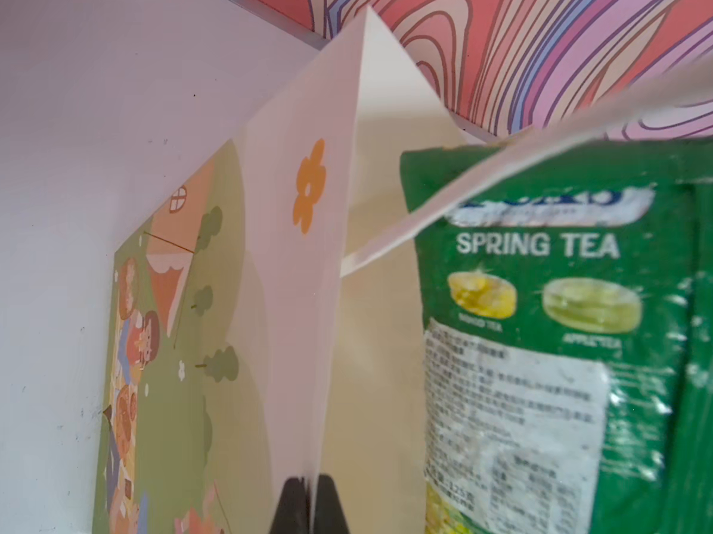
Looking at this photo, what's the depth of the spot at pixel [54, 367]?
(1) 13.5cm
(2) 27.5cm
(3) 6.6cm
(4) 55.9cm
2
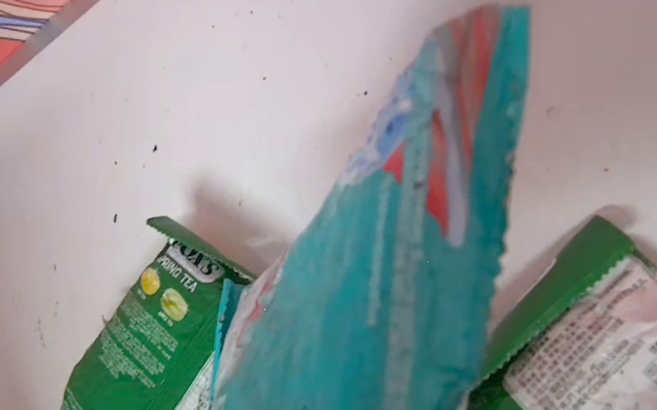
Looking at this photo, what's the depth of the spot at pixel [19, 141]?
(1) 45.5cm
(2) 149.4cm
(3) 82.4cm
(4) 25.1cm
1
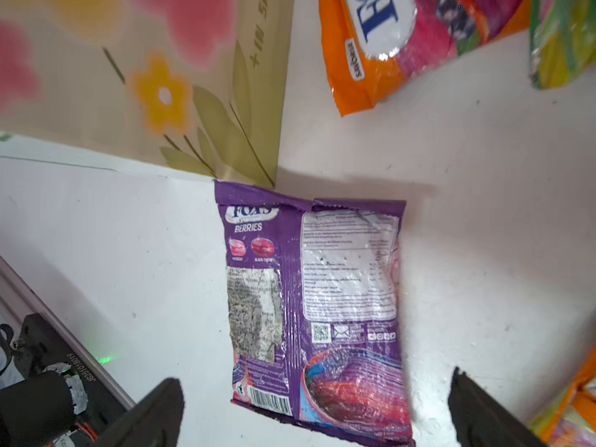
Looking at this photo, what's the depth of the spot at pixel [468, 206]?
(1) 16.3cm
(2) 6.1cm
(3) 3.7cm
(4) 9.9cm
1
